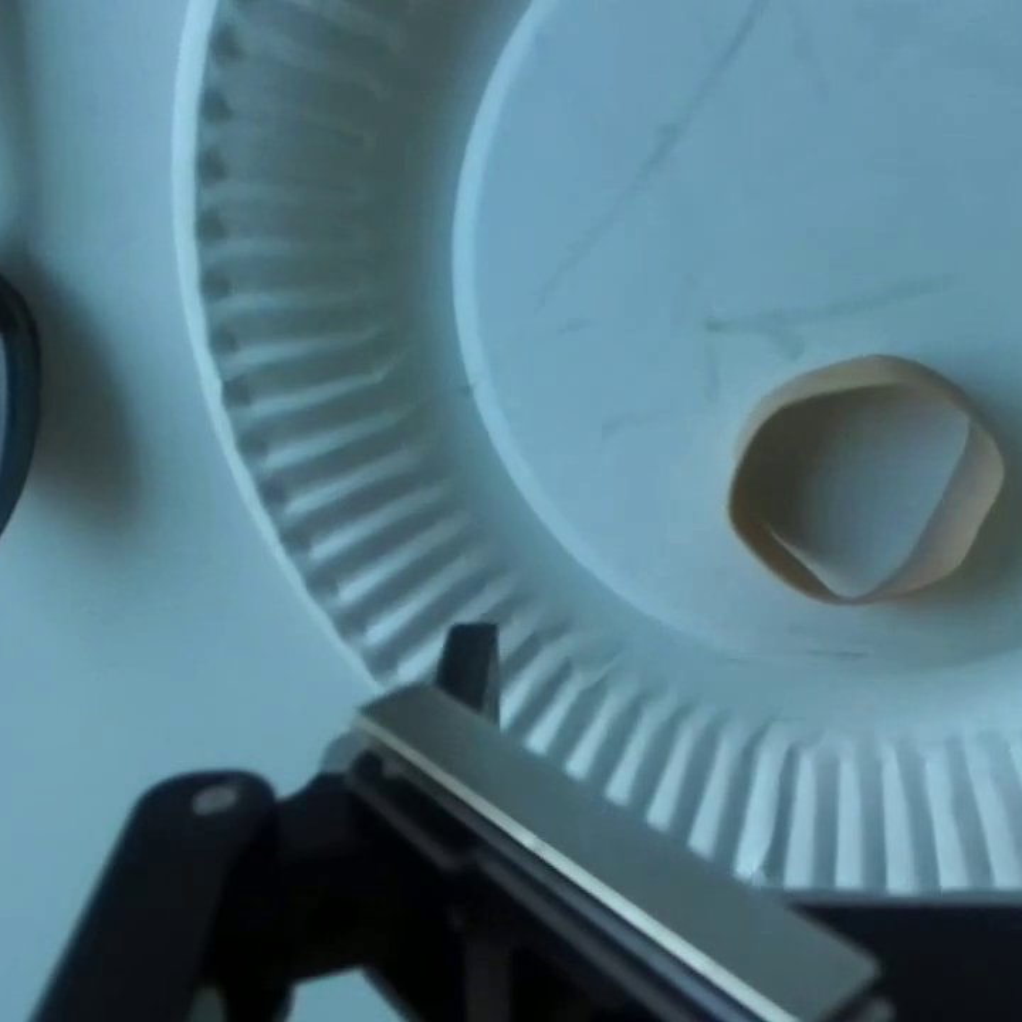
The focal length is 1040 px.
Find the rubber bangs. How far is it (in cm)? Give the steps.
Pixel: (967, 520)
Edge pixels: (752, 415), (973, 545)
Span in the image = √((973 − 752)² + (545 − 415)²) = 256 px
Actual span ≈ 4.4 cm
Distance = focal length × actual span / span in the image = 1040 × 4.4 / 256 = 17.9 cm
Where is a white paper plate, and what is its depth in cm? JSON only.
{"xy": [294, 383], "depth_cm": 18.3}
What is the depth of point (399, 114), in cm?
16.9
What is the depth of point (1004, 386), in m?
0.172
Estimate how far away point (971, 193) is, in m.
0.163
